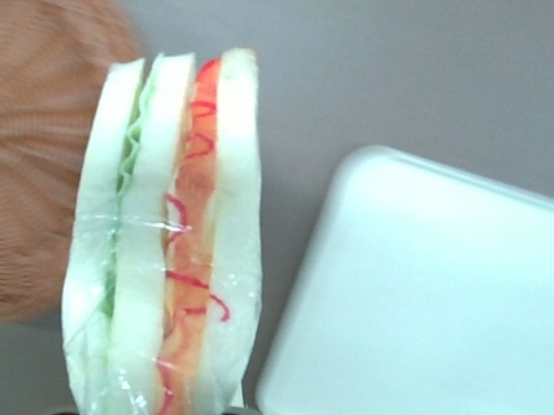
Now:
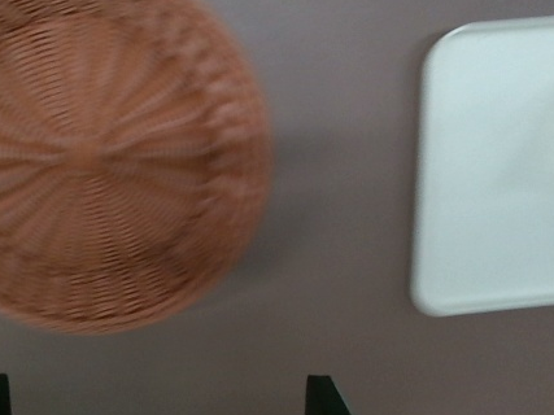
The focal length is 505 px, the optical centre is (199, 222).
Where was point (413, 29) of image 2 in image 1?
[344, 134]
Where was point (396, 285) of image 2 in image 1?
[245, 380]
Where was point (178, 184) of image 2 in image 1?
[55, 194]
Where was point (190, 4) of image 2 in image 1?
[114, 18]
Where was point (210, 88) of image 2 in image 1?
hidden
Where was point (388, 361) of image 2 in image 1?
out of view
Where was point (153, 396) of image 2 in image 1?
out of view
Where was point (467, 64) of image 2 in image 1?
[386, 189]
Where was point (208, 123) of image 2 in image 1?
hidden
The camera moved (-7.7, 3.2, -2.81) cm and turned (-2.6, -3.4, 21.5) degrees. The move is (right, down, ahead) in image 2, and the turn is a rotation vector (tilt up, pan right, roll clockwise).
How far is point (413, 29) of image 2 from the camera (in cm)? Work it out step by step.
Match in image 1: (344, 134)
Lens distortion: small
Without the rotation = (344, 134) rotated by (2.6, 3.4, -21.5) degrees = (330, 55)
Parallax in x = 330 − 413 = -83 px
Pixels from centre = 330 − 199 = 131 px
Depth = (focal length × move right − pixels from centre × move ahead) / parallax = (505 × (-7.7) − 131 × (-2.81)) / (-83) = (-3888.5 − (-368.11)) / (-83) = -3520.39 / (-83) = 42.4 cm
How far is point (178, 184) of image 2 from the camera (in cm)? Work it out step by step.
Match in image 1: (55, 194)
Lens distortion: small
Without the rotation = (55, 194) rotated by (2.6, 3.4, -21.5) degrees = (82, 221)
Parallax in x = 82 − 178 = -96 px
Pixels from centre = 82 − 199 = -117 px
Depth = (focal length × move right − pixels from centre × move ahead) / parallax = (505 × (-7.7) − (-117) × (-2.81)) / (-96) = (-3888.5 − 328.77) / (-96) = -4217.27 / (-96) = 43.9 cm
